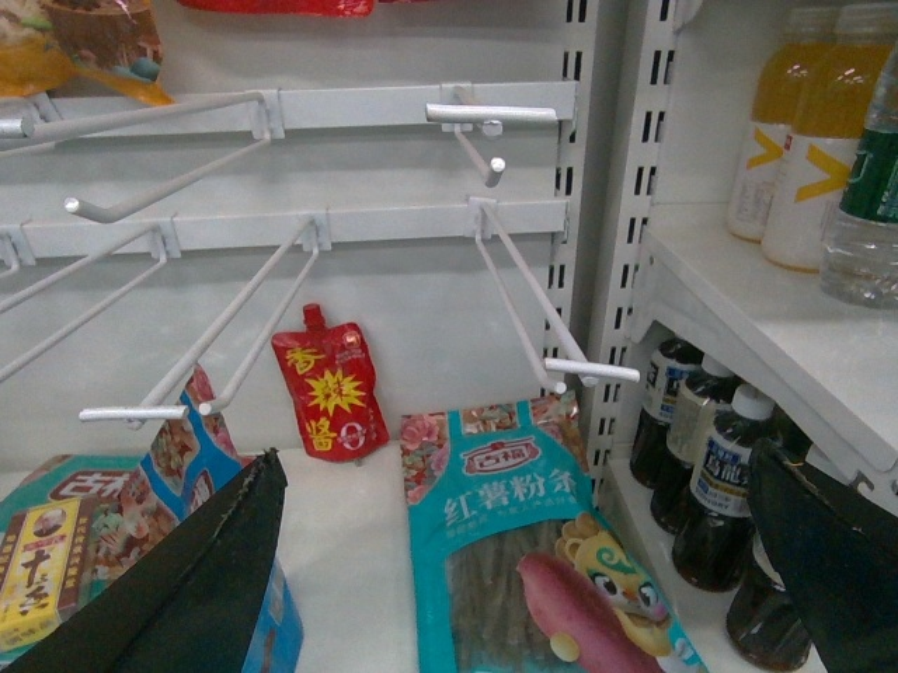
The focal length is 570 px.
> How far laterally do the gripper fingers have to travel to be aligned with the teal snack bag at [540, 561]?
Right by 2.1 in.
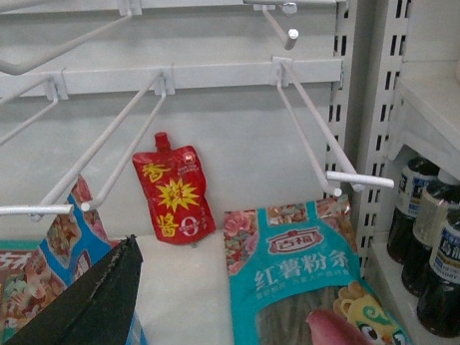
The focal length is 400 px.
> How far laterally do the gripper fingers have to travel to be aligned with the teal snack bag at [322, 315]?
Right by 2.1 in.
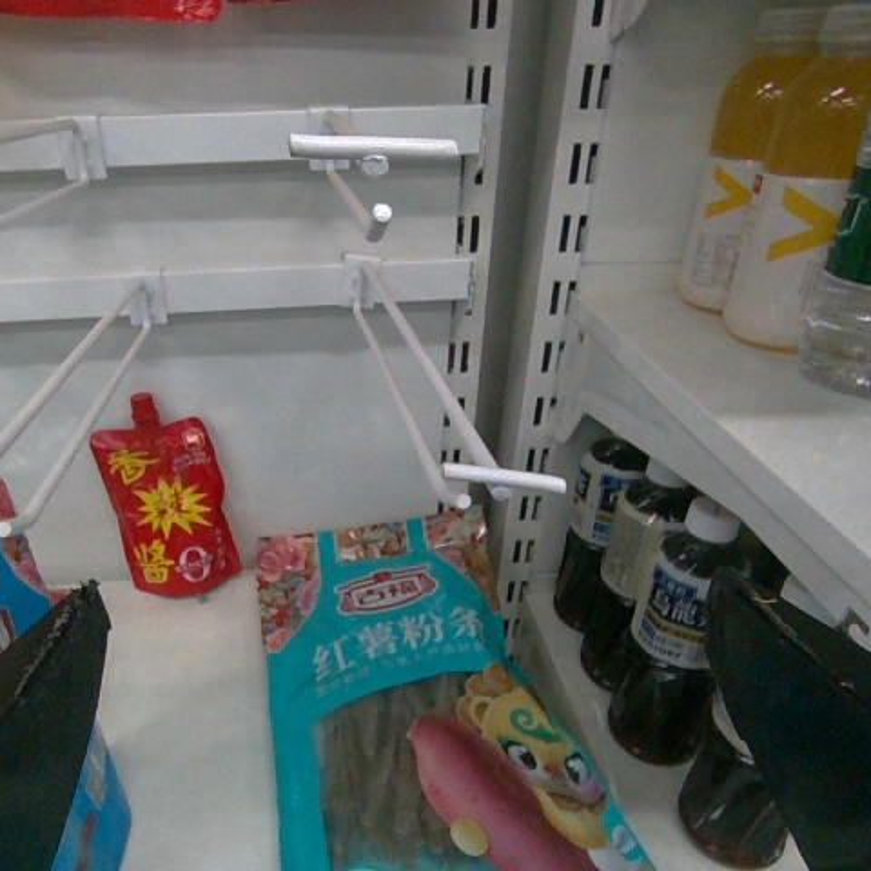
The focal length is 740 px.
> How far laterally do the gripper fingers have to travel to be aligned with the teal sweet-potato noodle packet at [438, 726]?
Right by 2.1 in.
